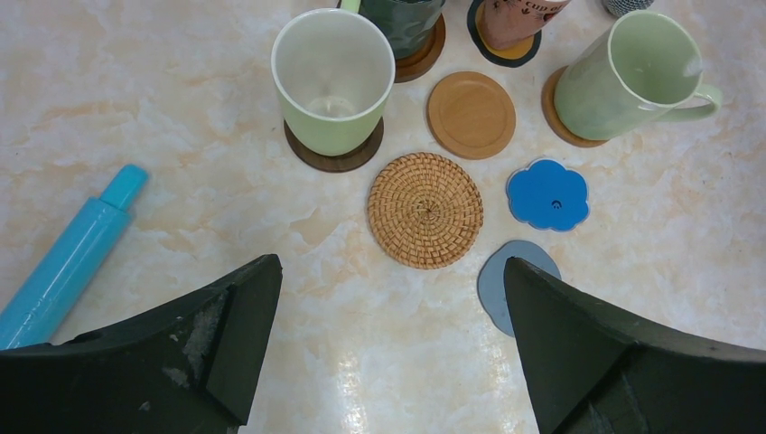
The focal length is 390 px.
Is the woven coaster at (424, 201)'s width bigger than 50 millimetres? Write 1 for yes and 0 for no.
1
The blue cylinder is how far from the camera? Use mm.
Around 270 millimetres.
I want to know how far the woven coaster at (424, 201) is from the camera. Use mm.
Looks like 358 millimetres.
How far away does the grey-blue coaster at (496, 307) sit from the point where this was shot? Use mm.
Approximately 356 millimetres.
